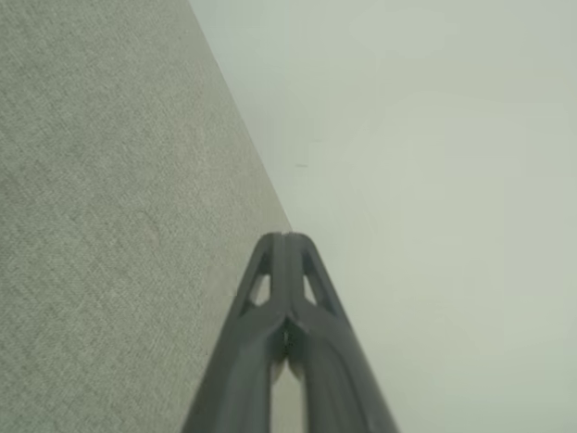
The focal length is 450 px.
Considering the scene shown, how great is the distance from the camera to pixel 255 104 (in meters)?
0.624

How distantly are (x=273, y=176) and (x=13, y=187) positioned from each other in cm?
52.9

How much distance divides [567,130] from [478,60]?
0.528 feet

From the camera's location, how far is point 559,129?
0.615 meters

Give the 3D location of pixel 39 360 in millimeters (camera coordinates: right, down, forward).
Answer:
(-90, 52, 156)

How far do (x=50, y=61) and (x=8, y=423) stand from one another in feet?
0.489

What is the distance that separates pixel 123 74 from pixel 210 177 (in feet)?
0.323

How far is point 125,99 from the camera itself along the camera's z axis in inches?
9.68

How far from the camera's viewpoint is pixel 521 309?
0.781m

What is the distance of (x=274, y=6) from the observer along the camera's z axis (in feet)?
1.831

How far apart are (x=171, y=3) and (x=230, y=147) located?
12.3 centimetres

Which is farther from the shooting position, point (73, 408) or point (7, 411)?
point (73, 408)

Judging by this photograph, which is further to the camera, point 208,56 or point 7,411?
point 208,56

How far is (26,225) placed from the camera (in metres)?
0.163

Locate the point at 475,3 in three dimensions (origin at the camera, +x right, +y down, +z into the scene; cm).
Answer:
(22.1, -25.2, 54.4)

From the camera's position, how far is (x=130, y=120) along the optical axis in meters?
0.246

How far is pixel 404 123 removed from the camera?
24.63 inches

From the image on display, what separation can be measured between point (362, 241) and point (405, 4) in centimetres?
34.9

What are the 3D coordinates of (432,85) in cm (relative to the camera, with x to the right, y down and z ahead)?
(18.8, -16.9, 59.7)

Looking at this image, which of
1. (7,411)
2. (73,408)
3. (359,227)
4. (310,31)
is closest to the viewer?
(7,411)

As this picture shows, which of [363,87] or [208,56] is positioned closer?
[208,56]

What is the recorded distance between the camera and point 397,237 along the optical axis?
72.5 cm

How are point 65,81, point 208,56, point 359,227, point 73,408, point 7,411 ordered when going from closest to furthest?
1. point 7,411
2. point 73,408
3. point 65,81
4. point 208,56
5. point 359,227
